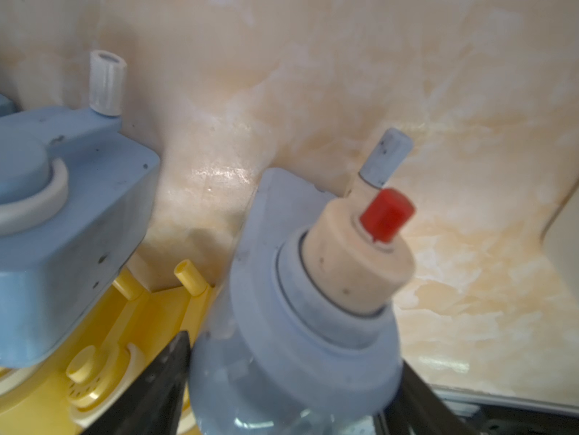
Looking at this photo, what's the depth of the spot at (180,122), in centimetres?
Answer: 11.2 centimetres
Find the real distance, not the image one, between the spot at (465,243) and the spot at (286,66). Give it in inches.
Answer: 4.9 inches
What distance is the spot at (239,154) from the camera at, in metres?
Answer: 0.118 metres
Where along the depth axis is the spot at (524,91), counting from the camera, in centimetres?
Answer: 9.6 centimetres
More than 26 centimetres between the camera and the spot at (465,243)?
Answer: no
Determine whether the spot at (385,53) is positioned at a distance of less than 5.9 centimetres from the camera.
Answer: no
